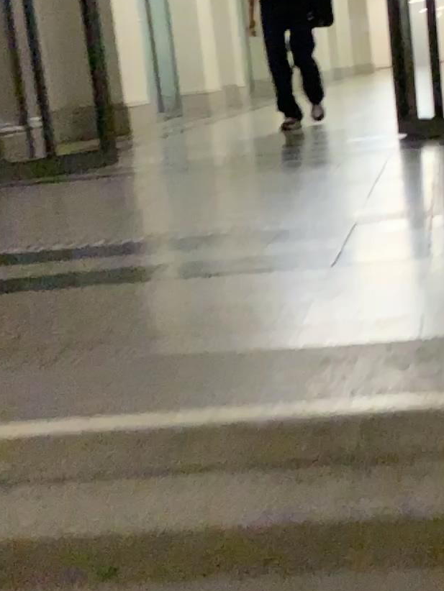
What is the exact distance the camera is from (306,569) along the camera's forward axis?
1328 millimetres

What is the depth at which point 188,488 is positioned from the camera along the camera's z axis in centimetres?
147

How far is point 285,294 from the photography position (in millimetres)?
2051

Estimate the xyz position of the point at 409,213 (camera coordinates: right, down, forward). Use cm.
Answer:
(45, -20, 273)

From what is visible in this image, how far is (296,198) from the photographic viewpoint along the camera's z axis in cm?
320

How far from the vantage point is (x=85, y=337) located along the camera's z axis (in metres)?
1.90

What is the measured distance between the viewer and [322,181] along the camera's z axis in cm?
345

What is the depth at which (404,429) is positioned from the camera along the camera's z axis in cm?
141

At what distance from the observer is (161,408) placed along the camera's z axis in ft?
4.87

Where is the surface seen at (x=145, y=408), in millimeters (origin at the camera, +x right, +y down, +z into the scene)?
(-98, 144, 1494)

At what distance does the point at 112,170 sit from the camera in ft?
14.2
